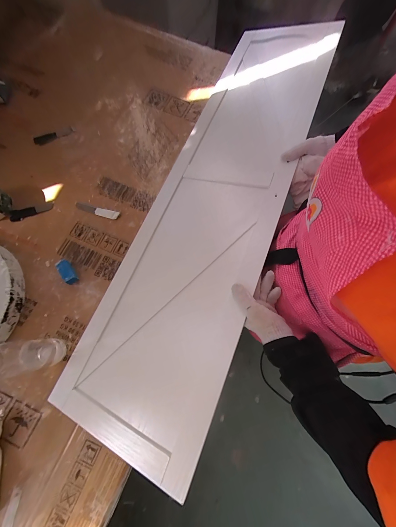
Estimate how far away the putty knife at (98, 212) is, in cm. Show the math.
Opposite edges: (76, 206), (119, 217)
True span across the view ≈ 11.7 cm
Span in the image = √((119 - 76)² + (217 - 206)²) = 44 px
Focal length ≈ 220 px
Depth = focal length · true span / span in the image = 220 · 11.7 / 44 = 58.5 cm
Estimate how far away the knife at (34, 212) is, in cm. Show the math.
Opposite edges: (8, 217), (53, 207)
True span across the view ≈ 12.0 cm
Span in the image = √((53 - 8)² + (217 - 207)²) = 46 px
Depth = focal length · true span / span in the image = 220 · 12.0 / 46 = 57.4 cm
